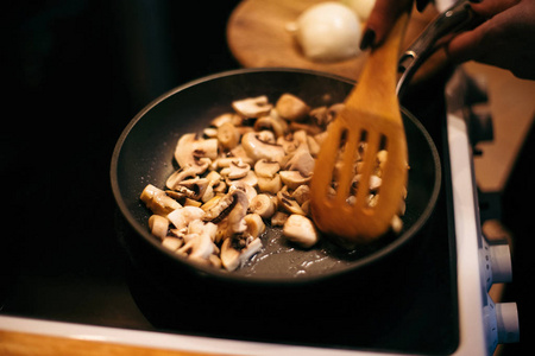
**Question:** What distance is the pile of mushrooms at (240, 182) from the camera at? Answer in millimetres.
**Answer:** 571 mm, roughly.

